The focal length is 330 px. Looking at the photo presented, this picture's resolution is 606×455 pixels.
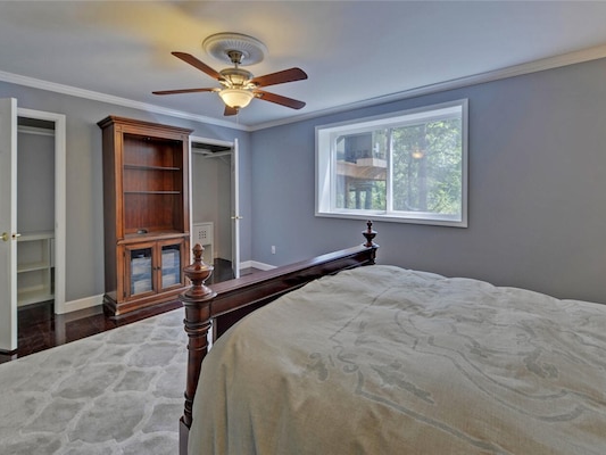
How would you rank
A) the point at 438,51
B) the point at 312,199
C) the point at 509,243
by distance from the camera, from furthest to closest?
the point at 312,199 > the point at 509,243 > the point at 438,51

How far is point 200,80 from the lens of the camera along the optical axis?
3253 mm

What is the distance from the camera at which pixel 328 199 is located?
15.1 ft

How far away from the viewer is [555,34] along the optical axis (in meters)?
2.33

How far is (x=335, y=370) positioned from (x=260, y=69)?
2.77m

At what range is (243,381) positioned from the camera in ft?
3.47

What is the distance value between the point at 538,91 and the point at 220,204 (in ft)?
16.2

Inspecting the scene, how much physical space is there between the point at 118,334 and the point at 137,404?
1170 mm

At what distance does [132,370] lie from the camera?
7.84 feet

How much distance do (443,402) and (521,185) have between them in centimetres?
281

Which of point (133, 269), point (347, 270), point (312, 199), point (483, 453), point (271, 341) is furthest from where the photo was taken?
point (312, 199)

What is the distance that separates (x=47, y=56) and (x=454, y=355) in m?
3.60

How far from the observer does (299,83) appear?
332 centimetres

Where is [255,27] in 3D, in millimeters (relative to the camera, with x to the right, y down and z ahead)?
(-324, -1360, 2238)

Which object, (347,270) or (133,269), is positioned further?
(133,269)

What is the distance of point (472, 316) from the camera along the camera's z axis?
142cm

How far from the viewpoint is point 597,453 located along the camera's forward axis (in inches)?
27.4

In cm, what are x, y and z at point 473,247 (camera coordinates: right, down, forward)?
(171, 20, 327)

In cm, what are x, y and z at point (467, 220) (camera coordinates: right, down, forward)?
(167, -8, 329)

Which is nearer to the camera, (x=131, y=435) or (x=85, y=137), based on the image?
(x=131, y=435)

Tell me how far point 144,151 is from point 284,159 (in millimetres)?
1903

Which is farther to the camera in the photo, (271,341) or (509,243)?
(509,243)

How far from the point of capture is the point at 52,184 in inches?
165
